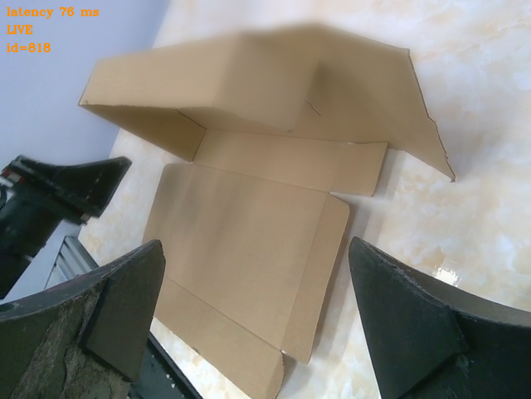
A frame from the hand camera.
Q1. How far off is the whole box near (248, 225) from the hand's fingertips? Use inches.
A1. 10.8 in

